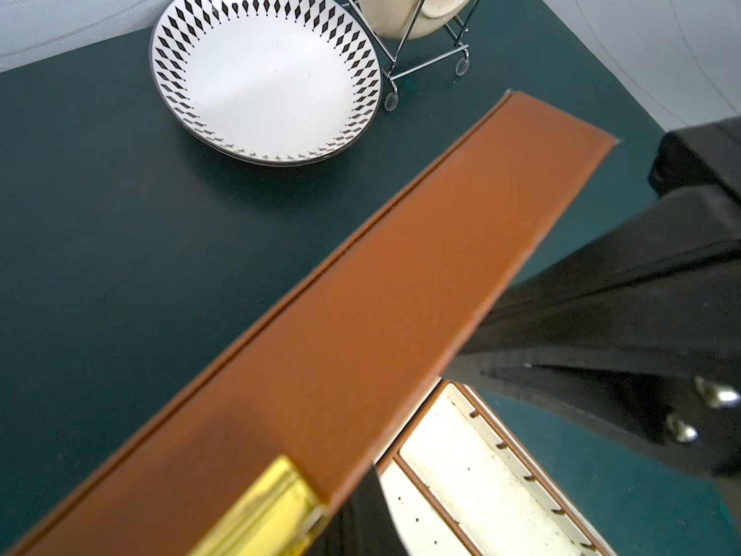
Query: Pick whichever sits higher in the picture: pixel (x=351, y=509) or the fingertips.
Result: The fingertips.
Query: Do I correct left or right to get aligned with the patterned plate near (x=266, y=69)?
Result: Left.
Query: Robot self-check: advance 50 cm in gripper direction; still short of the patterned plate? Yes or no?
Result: No.
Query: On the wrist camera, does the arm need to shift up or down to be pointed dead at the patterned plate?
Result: Up.
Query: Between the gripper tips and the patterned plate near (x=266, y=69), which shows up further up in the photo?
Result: The patterned plate near (x=266, y=69).
